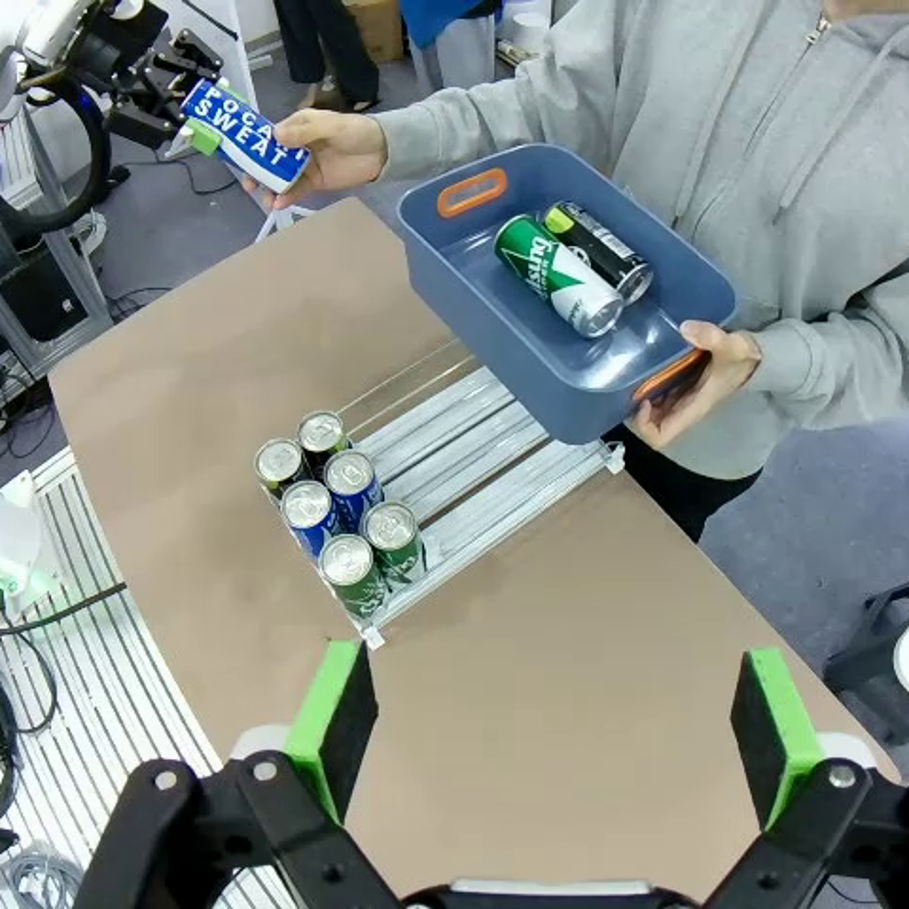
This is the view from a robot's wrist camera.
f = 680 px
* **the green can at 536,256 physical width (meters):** 0.05
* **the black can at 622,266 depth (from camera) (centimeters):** 60
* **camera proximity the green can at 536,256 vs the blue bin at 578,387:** blue bin
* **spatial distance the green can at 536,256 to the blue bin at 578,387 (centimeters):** 17
